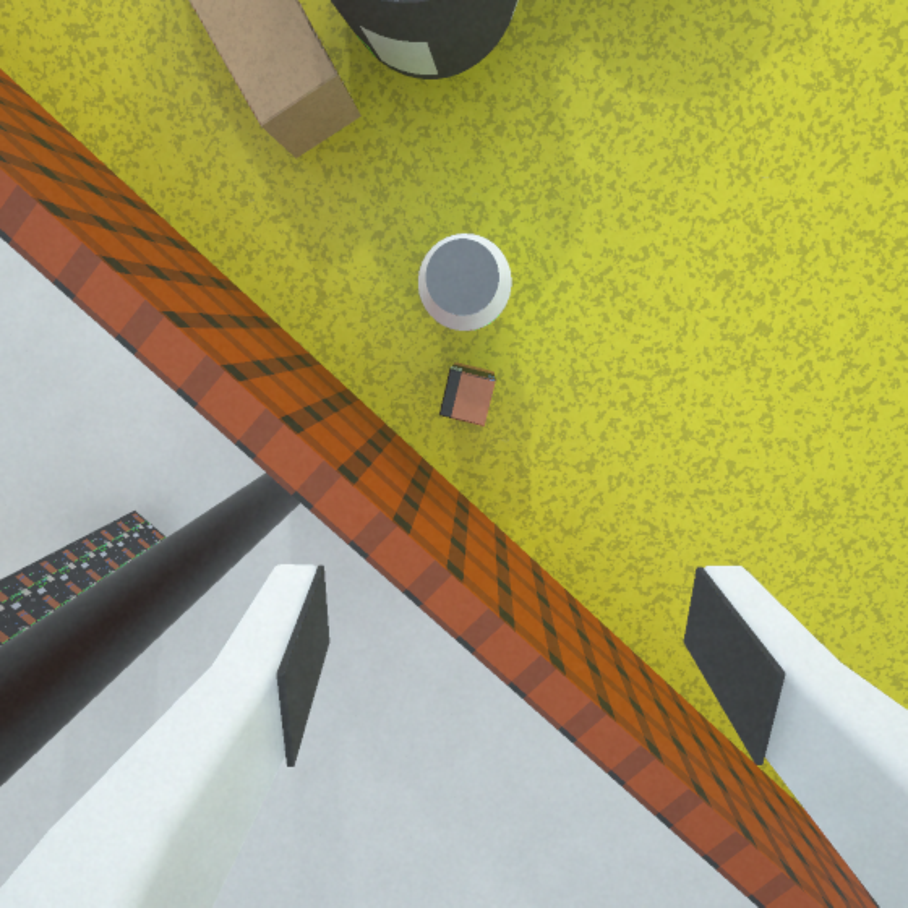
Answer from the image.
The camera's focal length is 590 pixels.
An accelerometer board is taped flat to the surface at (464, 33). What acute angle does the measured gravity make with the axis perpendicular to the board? ~84 degrees
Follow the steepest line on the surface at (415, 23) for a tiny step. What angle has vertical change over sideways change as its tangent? ~85 degrees
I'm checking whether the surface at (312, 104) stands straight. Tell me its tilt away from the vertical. ~0 degrees
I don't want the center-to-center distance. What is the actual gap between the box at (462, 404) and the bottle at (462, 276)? ~0.018m
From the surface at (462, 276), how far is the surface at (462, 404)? ~0.066m
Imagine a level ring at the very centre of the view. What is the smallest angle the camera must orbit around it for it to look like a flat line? ~78 degrees
